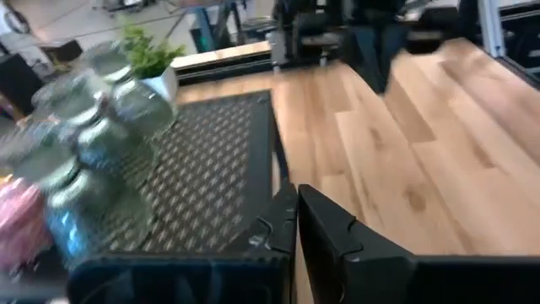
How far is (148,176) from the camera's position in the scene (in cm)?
24.9

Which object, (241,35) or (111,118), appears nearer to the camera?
(111,118)

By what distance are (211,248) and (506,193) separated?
34.6cm

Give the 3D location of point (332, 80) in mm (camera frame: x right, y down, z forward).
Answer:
(127, -155, 567)

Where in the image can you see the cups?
(92, 160)

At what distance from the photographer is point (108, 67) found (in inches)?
9.96

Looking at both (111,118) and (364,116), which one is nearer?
(111,118)

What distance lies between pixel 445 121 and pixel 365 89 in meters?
0.15

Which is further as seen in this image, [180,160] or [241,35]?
[241,35]

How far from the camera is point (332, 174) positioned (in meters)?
0.39

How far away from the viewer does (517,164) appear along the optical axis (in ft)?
1.13

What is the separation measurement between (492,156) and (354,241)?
1.330ft

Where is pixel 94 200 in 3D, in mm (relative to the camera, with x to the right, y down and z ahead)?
(-126, 32, 192)

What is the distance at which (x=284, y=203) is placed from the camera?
0.281 feet

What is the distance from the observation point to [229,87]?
2.046 feet

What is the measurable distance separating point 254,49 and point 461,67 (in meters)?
0.46

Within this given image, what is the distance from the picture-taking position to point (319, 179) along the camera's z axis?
386 millimetres

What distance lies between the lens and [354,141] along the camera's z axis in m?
0.43
